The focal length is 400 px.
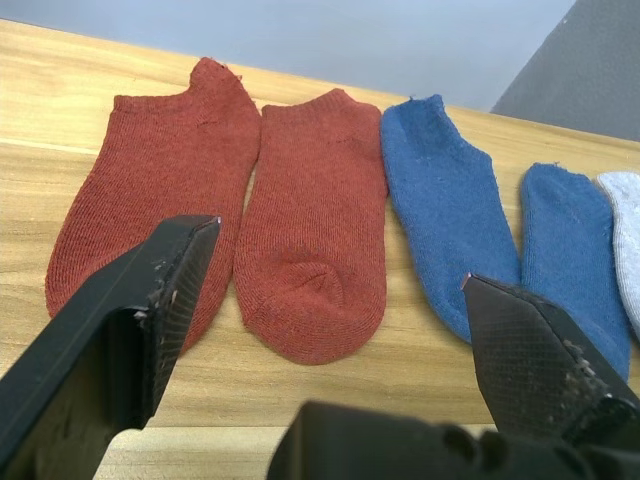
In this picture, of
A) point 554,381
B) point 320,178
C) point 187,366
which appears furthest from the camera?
point 320,178

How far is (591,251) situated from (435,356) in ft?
0.381

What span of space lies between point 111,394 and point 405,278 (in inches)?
6.64

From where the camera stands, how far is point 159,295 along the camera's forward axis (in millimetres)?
62

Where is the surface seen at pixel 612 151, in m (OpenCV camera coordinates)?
(0.217, -0.065, 0.288)

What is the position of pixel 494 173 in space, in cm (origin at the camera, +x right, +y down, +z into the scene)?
(11.3, -4.3, 25.5)

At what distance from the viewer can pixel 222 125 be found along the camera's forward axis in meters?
0.224

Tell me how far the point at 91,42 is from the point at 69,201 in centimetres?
10.3

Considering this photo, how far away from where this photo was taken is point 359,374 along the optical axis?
18.3 centimetres

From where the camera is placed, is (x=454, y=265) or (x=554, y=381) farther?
(x=454, y=265)

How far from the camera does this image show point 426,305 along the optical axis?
204 millimetres

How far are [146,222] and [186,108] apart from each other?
0.074m

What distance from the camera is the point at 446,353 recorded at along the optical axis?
191 mm

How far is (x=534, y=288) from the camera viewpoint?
0.198 meters

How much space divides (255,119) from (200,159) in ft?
0.157

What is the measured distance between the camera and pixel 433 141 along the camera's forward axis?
0.259 metres

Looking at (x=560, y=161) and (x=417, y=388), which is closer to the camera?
(x=417, y=388)

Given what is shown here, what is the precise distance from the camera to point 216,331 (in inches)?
7.15

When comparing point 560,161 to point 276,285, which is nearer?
point 276,285

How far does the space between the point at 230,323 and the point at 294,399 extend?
0.148 ft

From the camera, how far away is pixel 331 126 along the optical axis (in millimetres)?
263

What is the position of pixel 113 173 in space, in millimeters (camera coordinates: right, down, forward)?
(-97, -31, 185)

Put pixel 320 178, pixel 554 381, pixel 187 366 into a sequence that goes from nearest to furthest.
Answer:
pixel 554 381
pixel 187 366
pixel 320 178
